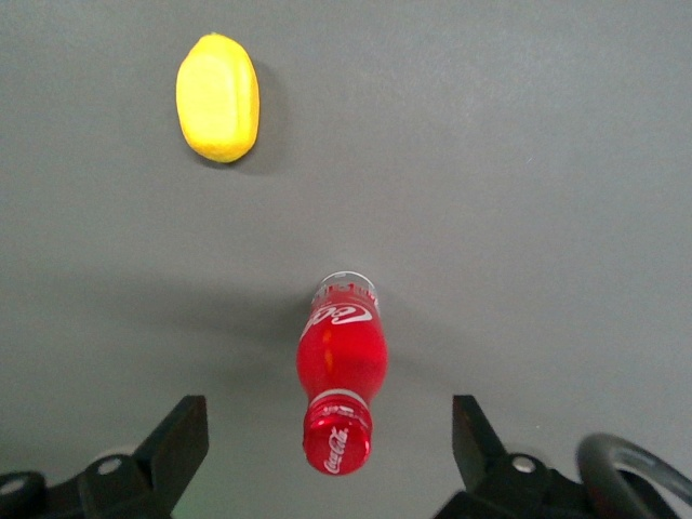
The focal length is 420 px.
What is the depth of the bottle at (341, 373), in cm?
19.3
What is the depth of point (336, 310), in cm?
22.5
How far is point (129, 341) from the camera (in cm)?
33.8
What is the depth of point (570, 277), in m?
0.334
